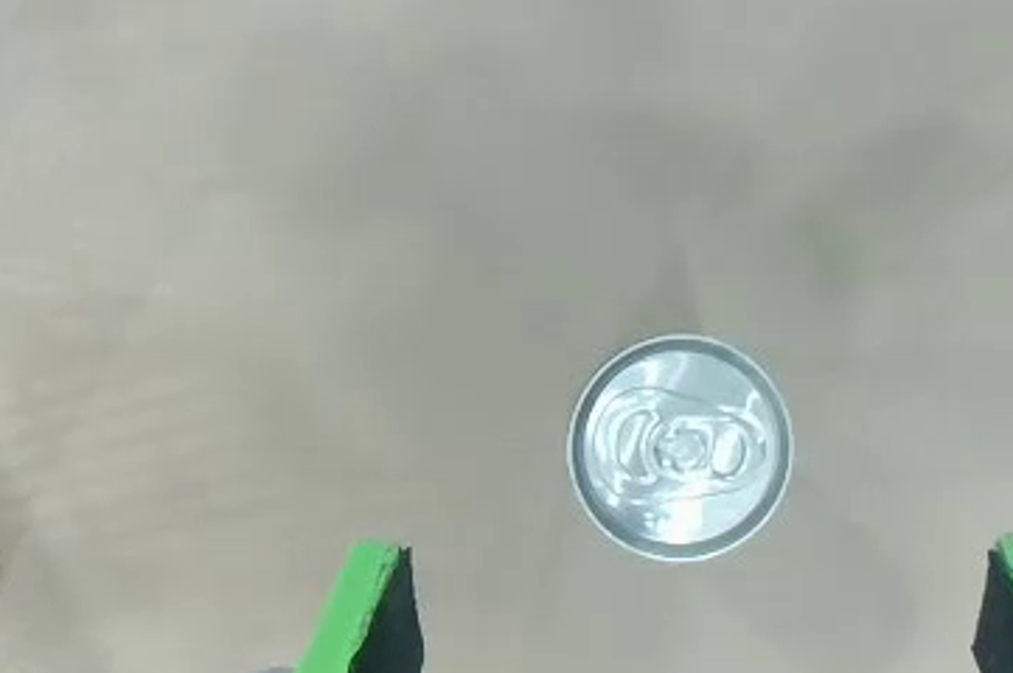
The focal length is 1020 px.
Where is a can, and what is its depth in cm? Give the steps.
Position in the image: (677, 430)
Edge pixels: (679, 335), (679, 559)
Size in the image = 559 - 335 = 224 px
Actual size ≈ 5.2 cm
Distance from the camera = focal length × actual size / size in the image = 1020 × 5.2 / 224 = 23.7 cm
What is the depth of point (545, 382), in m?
0.36
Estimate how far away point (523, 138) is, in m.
0.37
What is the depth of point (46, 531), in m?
0.35
